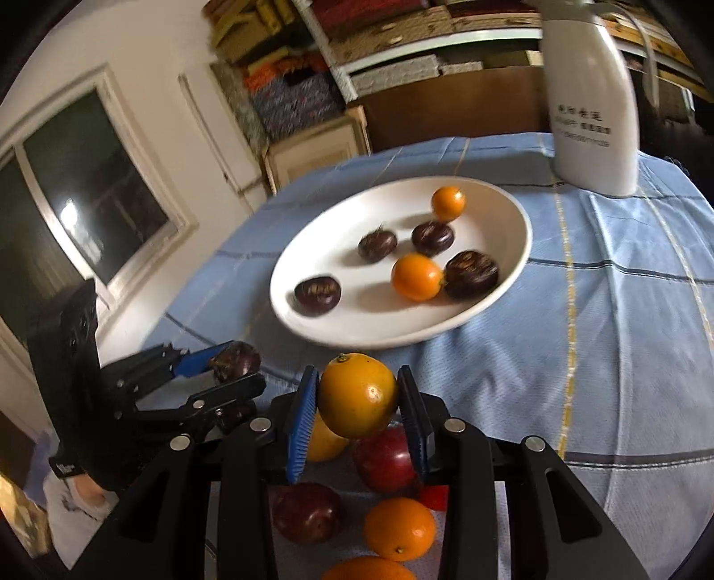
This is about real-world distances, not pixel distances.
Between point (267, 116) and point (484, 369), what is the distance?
168.2 centimetres

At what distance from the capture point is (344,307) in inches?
9.74

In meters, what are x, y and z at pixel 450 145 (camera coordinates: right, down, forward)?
(0.190, -0.330, 0.481)

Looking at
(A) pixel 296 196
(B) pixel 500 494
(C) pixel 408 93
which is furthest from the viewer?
(C) pixel 408 93

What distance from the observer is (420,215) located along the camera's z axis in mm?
311

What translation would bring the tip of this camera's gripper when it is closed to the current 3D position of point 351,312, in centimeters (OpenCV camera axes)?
(-0.8, -2.8, 10.9)

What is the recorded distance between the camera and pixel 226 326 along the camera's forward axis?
31.9 centimetres

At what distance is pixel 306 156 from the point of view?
1222 millimetres

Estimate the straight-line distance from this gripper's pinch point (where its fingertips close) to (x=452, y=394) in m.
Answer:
0.073

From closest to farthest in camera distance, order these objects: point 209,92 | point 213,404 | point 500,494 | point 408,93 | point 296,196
point 500,494 → point 213,404 → point 296,196 → point 408,93 → point 209,92

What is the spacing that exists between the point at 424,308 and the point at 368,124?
114.7cm

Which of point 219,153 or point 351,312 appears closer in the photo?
point 351,312

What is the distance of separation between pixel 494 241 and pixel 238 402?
0.808 feet

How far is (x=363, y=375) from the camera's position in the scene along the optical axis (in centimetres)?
10.7

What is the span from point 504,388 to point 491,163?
0.383 m

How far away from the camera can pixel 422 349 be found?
0.633 feet

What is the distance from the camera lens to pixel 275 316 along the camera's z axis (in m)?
0.292

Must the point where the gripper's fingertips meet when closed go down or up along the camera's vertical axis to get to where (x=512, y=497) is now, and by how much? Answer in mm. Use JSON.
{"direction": "down", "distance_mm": 19}

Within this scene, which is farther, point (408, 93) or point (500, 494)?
point (408, 93)

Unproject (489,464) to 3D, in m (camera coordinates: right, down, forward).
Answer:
(0.033, 0.041, 0.055)

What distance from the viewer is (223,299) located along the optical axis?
1.213 ft

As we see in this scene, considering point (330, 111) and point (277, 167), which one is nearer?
point (330, 111)

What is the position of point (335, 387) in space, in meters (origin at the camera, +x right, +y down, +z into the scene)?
(-0.010, 0.033, 0.106)

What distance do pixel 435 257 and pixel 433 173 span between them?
0.247 metres

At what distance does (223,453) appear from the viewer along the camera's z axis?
64 mm

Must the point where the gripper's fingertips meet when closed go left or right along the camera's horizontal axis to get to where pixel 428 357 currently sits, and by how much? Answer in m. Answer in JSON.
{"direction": "right", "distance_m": 0.047}

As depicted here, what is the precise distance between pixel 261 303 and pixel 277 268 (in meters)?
0.064
